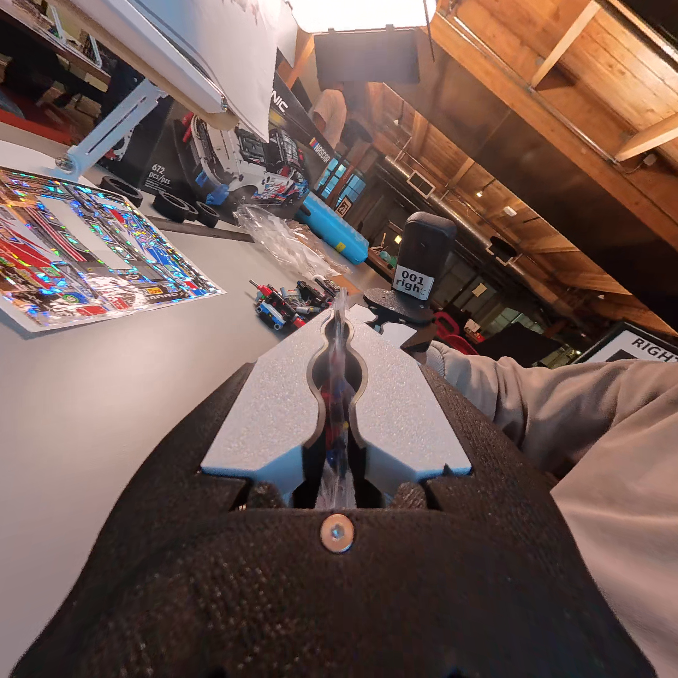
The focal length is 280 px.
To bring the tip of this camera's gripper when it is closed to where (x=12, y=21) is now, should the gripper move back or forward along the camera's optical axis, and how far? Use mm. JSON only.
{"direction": "forward", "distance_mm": 828}

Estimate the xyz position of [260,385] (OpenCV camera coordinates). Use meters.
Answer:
(-0.024, 0.014, 0.087)

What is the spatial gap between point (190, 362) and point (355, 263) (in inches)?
43.20

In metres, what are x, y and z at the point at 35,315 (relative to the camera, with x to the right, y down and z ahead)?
(-0.177, -0.013, 0.166)

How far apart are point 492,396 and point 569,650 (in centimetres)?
42.1

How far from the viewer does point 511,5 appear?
9.299 feet

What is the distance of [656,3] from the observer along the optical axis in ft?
5.838

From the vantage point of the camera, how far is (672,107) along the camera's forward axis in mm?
2620

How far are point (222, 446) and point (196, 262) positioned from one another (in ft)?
1.159

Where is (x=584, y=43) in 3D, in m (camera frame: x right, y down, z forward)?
(2.323, -2.787, 2.687)

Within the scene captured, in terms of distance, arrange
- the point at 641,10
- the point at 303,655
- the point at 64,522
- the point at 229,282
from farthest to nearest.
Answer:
the point at 641,10 > the point at 229,282 > the point at 64,522 > the point at 303,655

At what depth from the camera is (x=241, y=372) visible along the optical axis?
93 millimetres

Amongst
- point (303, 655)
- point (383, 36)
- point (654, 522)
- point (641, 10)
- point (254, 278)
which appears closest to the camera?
point (303, 655)

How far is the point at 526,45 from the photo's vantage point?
3.062m

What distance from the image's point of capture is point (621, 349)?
2.295ft

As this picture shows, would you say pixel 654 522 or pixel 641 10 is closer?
pixel 654 522

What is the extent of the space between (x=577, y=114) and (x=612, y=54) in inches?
22.59

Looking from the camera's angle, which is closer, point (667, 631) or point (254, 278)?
point (667, 631)

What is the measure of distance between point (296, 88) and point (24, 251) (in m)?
0.623

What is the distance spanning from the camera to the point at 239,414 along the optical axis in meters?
0.078

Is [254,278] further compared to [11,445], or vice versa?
[254,278]

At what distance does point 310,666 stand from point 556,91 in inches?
188.47

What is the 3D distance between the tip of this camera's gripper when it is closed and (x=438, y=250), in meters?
0.150

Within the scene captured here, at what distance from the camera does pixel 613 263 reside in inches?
138.47

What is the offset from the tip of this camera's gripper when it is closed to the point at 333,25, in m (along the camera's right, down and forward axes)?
(-0.009, -0.556, 0.365)

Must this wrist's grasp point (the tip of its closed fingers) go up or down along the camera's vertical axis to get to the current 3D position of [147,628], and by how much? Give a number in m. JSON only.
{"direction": "down", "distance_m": 0.055}

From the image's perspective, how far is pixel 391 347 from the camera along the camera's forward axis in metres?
0.105
